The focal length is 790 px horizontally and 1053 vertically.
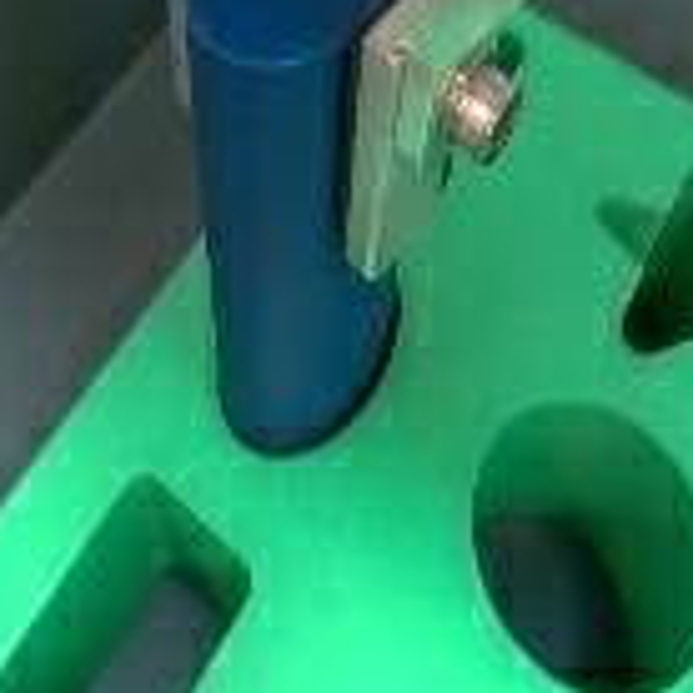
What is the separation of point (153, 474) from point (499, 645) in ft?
0.265

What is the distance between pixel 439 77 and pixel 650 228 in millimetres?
141

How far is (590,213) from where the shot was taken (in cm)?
21.9

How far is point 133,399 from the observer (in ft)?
0.612

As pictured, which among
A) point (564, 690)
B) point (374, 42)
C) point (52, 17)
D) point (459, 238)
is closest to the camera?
point (374, 42)

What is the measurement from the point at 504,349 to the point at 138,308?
121 mm

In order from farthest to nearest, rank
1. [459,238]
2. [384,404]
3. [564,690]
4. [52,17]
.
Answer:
1. [52,17]
2. [459,238]
3. [384,404]
4. [564,690]

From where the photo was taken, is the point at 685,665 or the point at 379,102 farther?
the point at 685,665

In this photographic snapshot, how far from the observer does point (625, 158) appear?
22.9 cm

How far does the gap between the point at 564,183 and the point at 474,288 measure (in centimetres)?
3.9

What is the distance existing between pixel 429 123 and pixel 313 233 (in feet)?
0.103

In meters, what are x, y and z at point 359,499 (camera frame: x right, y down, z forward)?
(0.002, 0.026, 0.181)

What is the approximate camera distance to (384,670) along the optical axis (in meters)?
0.166

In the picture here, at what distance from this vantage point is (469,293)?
20.6 centimetres

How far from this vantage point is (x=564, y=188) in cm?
22.2

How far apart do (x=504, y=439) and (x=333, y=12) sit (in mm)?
107

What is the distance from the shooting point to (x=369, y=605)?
171mm

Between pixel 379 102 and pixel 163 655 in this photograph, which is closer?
pixel 379 102

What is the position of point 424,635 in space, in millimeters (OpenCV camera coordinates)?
(16, 45, 169)

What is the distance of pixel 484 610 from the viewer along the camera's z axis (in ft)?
0.567

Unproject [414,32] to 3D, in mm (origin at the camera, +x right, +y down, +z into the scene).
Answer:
(9, -32, 107)

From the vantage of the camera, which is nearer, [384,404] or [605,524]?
[384,404]

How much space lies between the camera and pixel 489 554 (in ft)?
0.751
